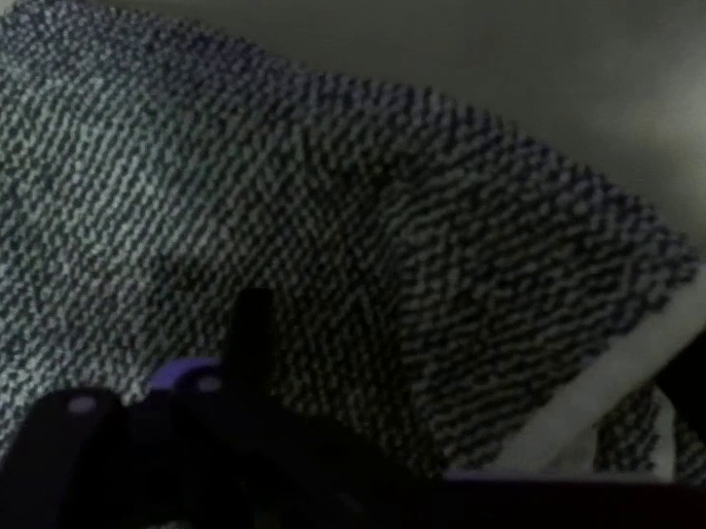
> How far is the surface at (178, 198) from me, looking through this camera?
6.2 inches
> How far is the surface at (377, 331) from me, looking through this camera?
6.3 inches
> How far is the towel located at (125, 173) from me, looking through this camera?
6.3 inches
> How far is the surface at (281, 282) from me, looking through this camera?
6.3 inches
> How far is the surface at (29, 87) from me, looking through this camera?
6.4 inches
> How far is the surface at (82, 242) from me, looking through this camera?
6.6 inches
